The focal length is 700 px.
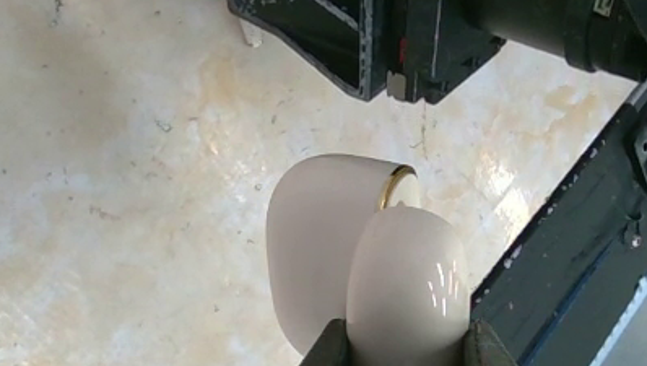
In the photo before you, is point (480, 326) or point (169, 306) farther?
point (169, 306)

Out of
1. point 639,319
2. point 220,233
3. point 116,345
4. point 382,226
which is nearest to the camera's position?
point 382,226

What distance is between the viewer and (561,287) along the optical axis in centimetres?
42.4

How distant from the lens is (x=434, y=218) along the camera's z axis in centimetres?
12.7

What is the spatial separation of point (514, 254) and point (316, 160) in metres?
0.274

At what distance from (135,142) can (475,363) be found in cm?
18.6

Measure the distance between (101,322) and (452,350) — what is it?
17.6cm

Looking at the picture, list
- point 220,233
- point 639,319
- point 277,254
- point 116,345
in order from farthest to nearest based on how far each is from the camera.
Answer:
point 639,319 → point 220,233 → point 116,345 → point 277,254

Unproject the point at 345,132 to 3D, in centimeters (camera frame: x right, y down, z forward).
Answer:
(1.1, -2.2, 32.2)

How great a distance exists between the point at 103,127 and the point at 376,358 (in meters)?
0.169

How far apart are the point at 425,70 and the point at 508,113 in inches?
7.56

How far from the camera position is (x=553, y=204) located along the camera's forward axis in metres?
0.414

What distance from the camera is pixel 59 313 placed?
10.13 inches

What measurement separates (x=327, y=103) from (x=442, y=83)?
0.339 ft

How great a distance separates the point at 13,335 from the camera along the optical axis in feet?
0.819

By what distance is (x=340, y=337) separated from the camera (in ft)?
0.429

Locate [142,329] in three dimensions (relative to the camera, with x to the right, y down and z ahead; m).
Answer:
(-0.069, 0.057, 0.275)

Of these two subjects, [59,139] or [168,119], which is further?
[168,119]

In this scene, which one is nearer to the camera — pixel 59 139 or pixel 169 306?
pixel 59 139

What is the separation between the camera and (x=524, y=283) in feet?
1.323

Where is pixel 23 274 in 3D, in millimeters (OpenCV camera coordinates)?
(-101, 32, 250)

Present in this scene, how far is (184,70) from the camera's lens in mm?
277

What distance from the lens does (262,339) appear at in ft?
1.006
